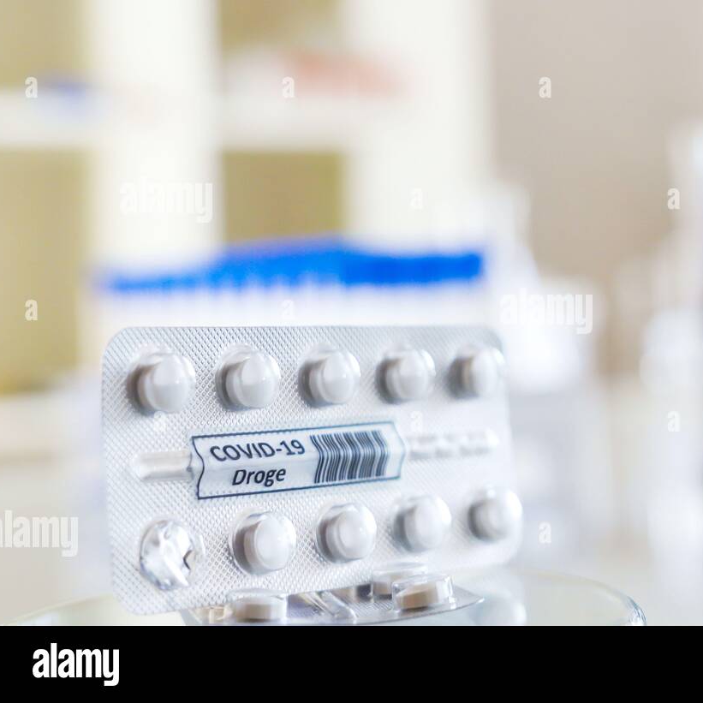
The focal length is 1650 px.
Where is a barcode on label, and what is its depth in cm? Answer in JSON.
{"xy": [350, 456], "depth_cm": 37.1}
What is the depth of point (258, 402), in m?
0.36
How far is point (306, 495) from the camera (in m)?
0.37
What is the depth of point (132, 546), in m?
0.35
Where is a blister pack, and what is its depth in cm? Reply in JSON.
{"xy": [302, 457], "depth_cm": 36.6}
